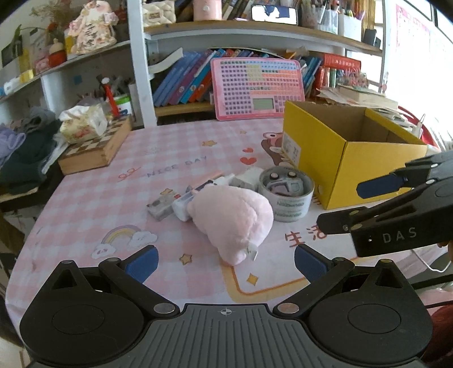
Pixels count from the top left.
If you packed items into a bag while scanning the picture left to right, would the pink plush toy located at 232,220 go in after the small grey packet located at 160,207? Answer in JSON. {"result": "yes"}
Would a small pan to the left move the open yellow cardboard box located at 348,158 closer to the edge of the picture? Answer in JSON. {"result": "yes"}
If someone pokes the left side of the pink plush toy located at 232,220 from the camera's perspective, does it slide closer or farther with respect to the small grey packet located at 160,207? Answer in JSON. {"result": "farther"}
